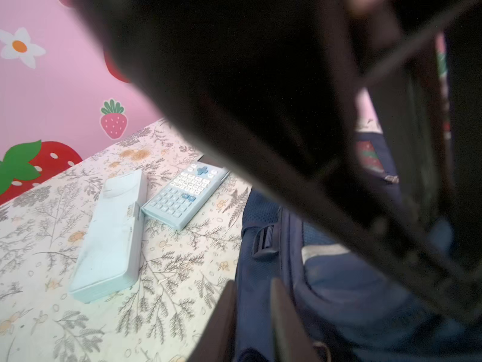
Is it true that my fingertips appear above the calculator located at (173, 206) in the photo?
no
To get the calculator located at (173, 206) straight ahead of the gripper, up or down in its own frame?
down
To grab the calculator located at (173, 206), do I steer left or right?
left
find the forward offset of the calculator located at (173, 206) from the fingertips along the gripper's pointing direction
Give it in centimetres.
around 19.3 cm
